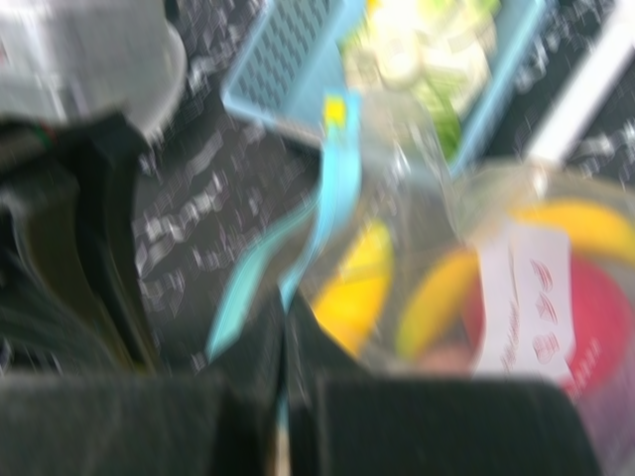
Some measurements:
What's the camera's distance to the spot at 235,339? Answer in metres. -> 0.097 m
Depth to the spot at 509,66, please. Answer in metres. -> 0.289 m
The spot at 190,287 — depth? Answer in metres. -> 0.437 m
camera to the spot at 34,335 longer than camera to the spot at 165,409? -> yes
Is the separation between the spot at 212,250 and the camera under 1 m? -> yes
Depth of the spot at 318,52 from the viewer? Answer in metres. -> 0.435 m
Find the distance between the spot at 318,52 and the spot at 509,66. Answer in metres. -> 0.206 m
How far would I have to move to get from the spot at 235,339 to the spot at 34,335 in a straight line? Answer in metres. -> 0.136 m
